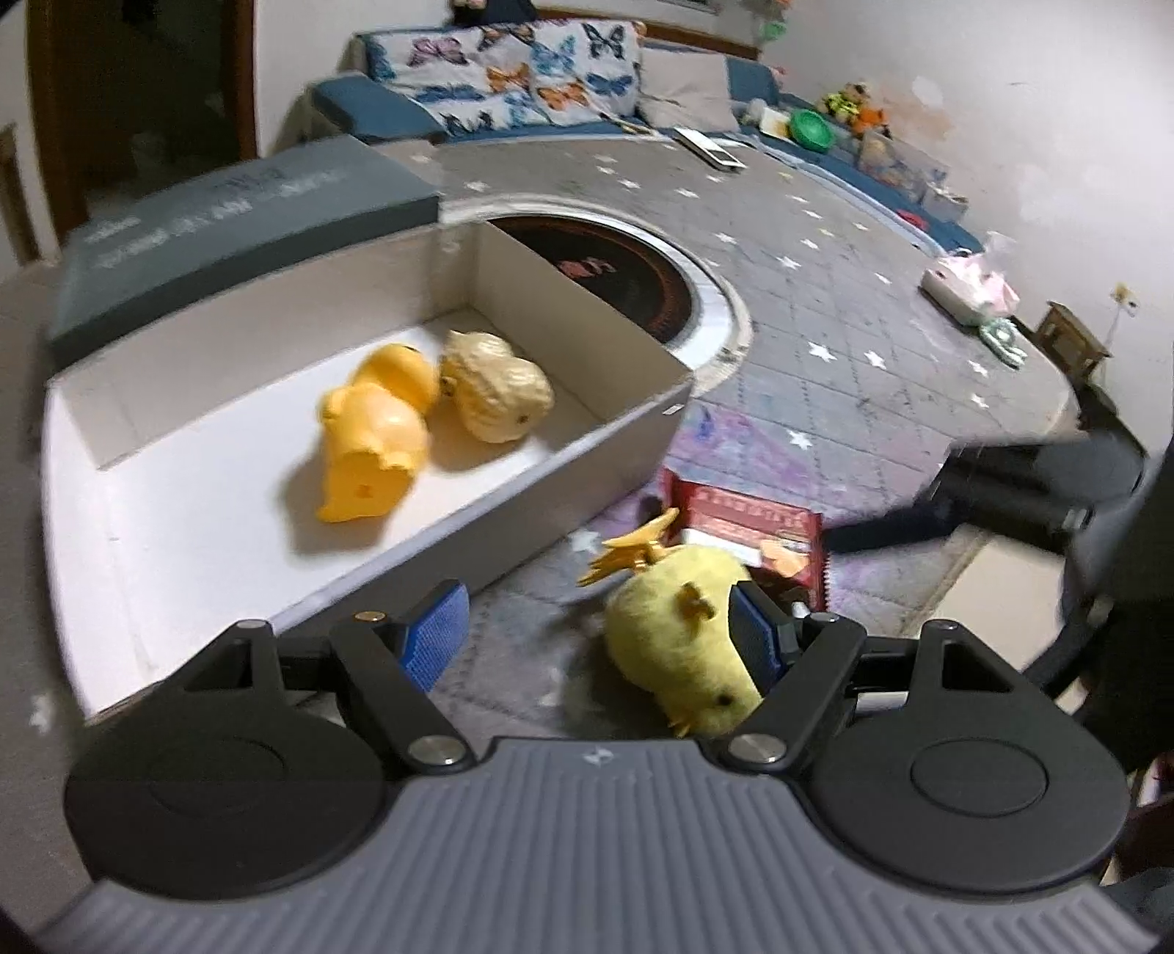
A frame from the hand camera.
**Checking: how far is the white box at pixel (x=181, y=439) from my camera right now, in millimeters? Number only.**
236

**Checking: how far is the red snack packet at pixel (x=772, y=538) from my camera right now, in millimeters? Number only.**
239

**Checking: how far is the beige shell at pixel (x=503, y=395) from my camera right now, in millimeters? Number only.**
248

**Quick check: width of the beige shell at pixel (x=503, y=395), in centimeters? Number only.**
4.2

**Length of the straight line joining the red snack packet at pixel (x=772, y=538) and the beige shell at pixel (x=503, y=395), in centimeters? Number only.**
13.9

